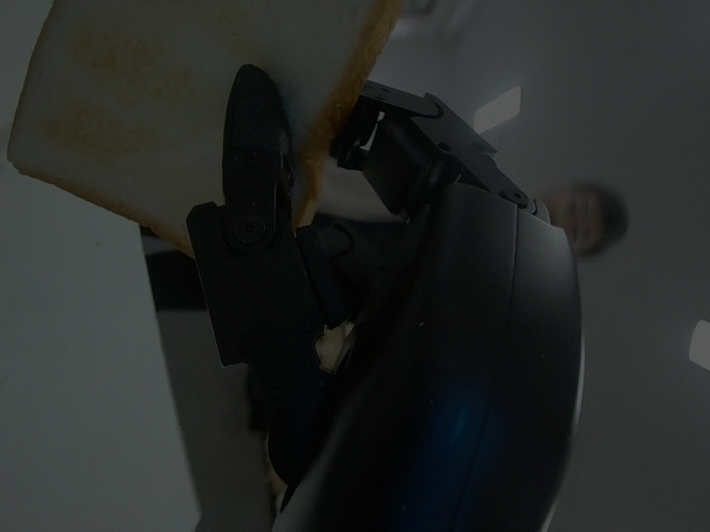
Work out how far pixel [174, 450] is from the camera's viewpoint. In camera coordinates, pixel [174, 450] has a depth of 0.624m.
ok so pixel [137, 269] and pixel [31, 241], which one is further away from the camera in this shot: Depth comparison of pixel [137, 269] and pixel [31, 241]: the farther is pixel [137, 269].
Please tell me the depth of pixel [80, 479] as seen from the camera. The camera depth at pixel [80, 479] is 0.389m.
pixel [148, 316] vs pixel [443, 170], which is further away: From the camera's viewpoint, the farther of pixel [148, 316] and pixel [443, 170] is pixel [148, 316].
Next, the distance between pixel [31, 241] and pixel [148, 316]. The estimated distance from pixel [148, 316] to pixel [31, 241] is 0.239m.
